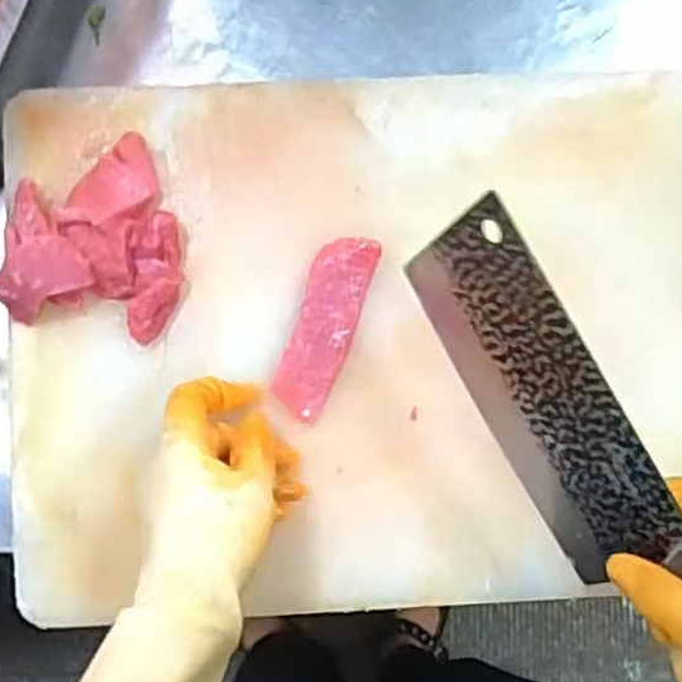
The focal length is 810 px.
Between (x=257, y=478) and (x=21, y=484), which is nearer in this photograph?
(x=257, y=478)

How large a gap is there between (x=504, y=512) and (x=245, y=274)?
0.670 feet

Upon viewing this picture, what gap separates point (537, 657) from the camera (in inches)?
47.13

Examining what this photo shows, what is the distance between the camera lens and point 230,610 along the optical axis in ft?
1.149

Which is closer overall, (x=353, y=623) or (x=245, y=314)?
(x=245, y=314)

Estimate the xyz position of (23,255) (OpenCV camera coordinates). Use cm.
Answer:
(-17.1, -4.5, 45.4)

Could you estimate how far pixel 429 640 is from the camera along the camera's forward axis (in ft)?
3.812

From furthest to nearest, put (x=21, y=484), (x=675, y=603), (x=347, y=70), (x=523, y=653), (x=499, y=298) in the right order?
(x=523, y=653)
(x=347, y=70)
(x=21, y=484)
(x=499, y=298)
(x=675, y=603)

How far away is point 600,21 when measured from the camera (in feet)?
1.689

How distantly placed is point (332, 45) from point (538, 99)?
0.131 meters

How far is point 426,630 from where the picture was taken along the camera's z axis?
116.0cm

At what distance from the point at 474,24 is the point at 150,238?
23.9cm

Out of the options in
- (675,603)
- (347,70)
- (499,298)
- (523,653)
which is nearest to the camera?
(675,603)

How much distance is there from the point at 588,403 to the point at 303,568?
0.187m

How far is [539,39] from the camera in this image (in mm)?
516

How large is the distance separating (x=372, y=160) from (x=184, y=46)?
0.458 ft

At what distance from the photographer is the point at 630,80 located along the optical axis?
0.492m

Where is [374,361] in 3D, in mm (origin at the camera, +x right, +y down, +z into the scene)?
(20, 12, 471)

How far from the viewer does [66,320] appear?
18.75 inches

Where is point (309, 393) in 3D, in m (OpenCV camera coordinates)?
(-0.018, 0.030, 0.466)

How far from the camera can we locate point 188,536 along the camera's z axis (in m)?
0.364

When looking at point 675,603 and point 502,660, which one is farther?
point 502,660

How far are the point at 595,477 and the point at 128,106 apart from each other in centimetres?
33.7
